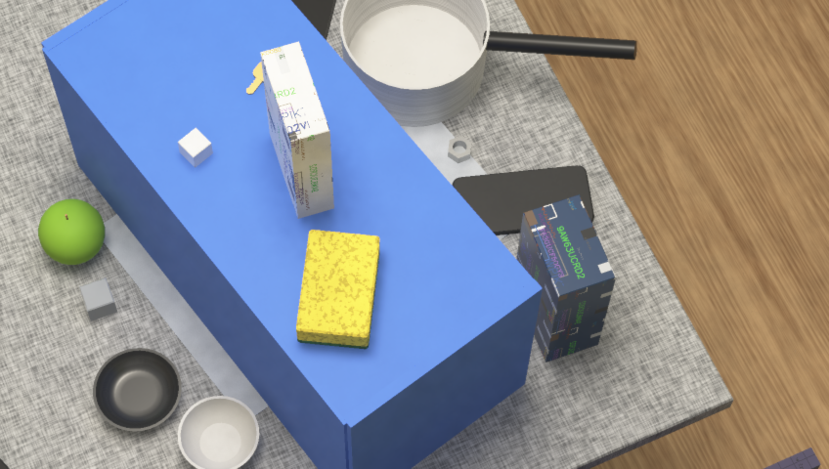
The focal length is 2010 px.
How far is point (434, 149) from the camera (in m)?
2.316
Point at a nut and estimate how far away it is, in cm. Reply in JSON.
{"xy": [460, 143], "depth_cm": 231.2}
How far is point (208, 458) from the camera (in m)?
2.154
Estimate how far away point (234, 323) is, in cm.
206.5
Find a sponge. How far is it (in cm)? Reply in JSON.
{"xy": [338, 289], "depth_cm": 191.6}
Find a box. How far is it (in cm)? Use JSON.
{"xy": [298, 129], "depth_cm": 183.6}
